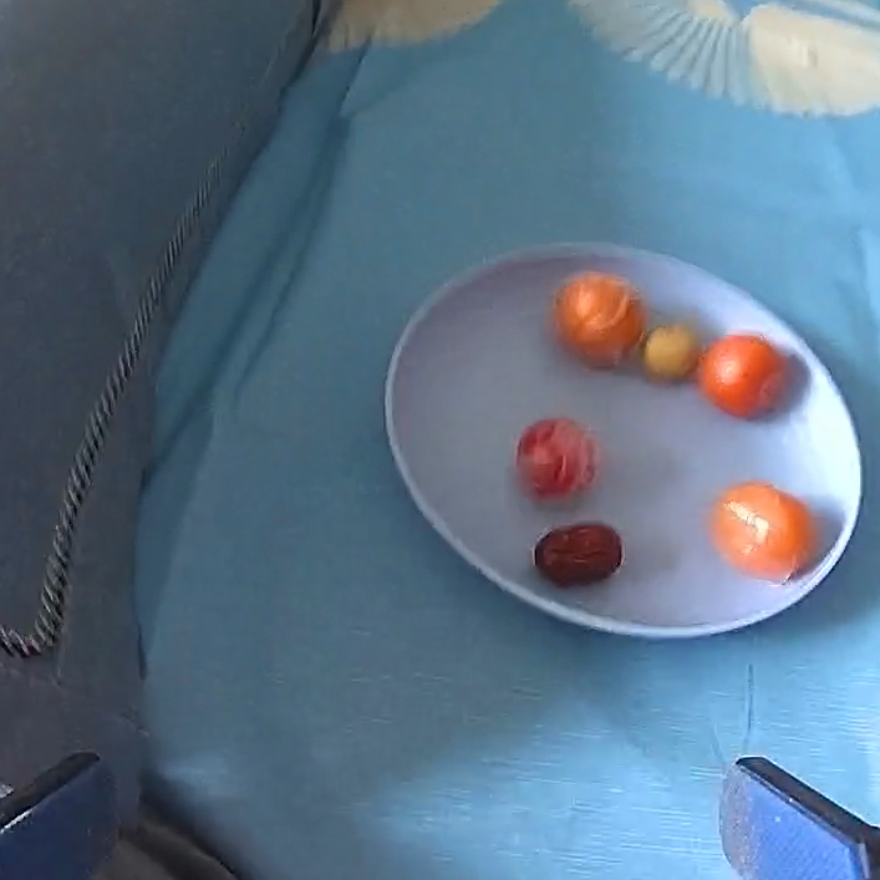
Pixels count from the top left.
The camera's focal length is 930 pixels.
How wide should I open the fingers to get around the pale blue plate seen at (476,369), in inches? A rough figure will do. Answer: approx. 8 in
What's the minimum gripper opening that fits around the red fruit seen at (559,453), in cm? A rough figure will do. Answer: approx. 3 cm
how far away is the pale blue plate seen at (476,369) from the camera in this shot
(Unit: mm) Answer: approx. 379 mm
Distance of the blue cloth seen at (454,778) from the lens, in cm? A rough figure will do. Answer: approx. 30 cm
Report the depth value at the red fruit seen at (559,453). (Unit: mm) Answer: approx. 345 mm
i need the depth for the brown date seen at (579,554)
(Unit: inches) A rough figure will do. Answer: approx. 13 in
